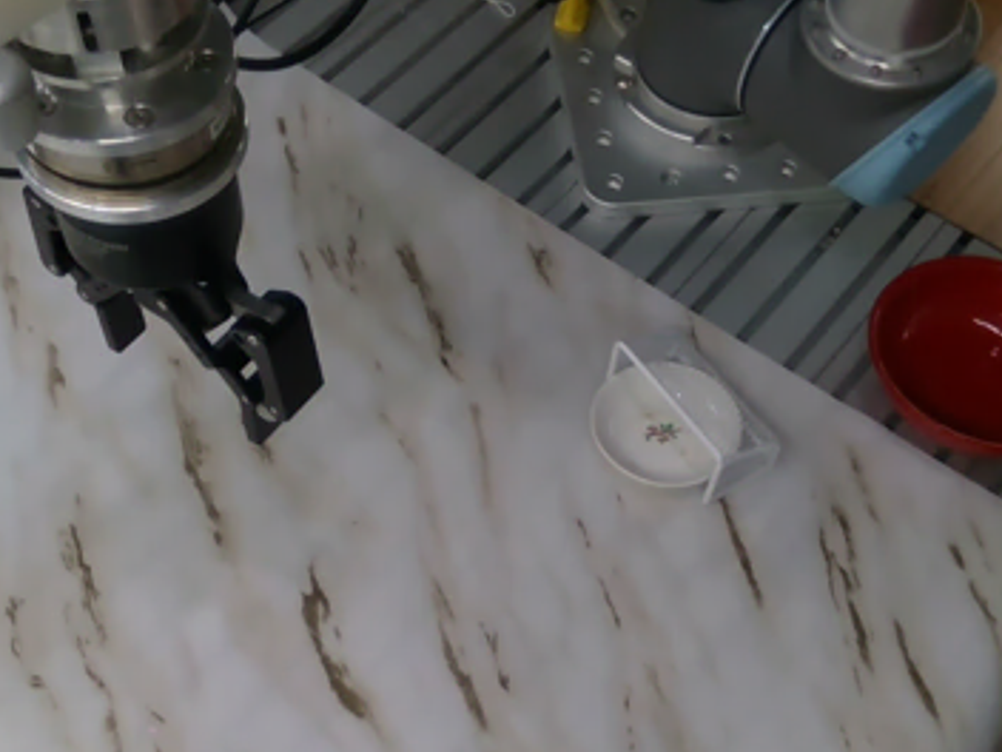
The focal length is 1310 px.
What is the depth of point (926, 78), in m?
0.83
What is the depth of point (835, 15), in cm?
82.4
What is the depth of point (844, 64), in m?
0.84
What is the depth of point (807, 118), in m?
0.89
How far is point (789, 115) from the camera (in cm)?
90.4
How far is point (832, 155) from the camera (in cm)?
89.4
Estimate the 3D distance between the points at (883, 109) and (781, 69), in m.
0.08
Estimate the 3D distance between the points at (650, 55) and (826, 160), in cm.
17.0
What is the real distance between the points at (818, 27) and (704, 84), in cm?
12.5
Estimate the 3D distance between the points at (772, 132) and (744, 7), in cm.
8.7
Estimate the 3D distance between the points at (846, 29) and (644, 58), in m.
0.20
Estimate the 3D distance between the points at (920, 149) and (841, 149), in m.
0.05
